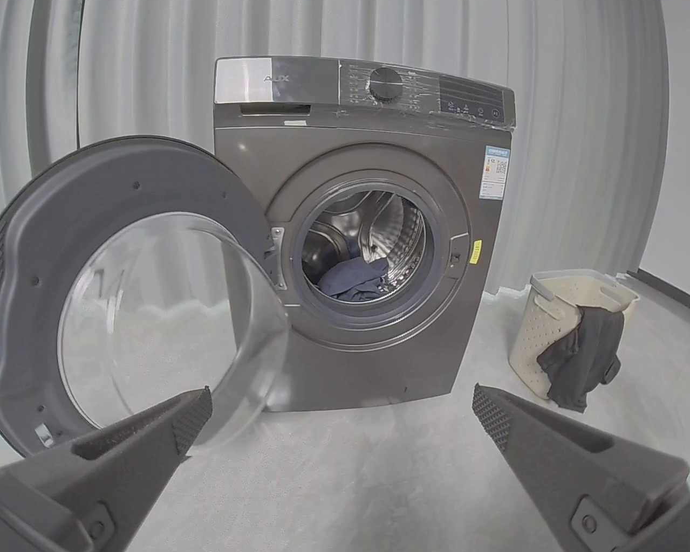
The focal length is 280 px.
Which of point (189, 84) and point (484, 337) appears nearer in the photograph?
point (189, 84)

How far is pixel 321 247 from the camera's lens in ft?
2.809

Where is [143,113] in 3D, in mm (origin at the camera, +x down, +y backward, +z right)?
(-591, -783, -750)

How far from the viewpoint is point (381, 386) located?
2.387 ft

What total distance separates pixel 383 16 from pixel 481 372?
1.361 metres

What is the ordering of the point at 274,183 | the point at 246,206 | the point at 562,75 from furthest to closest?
the point at 562,75 > the point at 274,183 > the point at 246,206

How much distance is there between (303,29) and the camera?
73.9 cm

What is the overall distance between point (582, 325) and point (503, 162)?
48.4 centimetres

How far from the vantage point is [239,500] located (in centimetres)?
49.9

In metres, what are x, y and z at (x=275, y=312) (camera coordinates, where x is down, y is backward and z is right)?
(0.053, -0.393, -0.099)

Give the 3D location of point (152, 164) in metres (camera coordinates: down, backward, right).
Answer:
(-0.109, -0.231, -0.194)

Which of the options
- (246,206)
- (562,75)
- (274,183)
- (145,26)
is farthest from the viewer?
(562,75)

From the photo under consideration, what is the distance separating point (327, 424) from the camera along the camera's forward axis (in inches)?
28.18

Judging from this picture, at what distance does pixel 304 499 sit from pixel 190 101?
1247 mm

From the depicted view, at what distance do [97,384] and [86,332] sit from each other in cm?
6.3

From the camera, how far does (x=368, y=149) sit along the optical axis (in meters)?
0.472

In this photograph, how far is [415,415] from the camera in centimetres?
75.3

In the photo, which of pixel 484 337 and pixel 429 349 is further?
pixel 484 337

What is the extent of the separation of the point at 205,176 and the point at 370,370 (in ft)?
1.900

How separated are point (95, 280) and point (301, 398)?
1.988ft

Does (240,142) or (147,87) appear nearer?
(240,142)

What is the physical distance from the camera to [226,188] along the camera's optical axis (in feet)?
1.121

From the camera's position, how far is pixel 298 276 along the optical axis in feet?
1.833
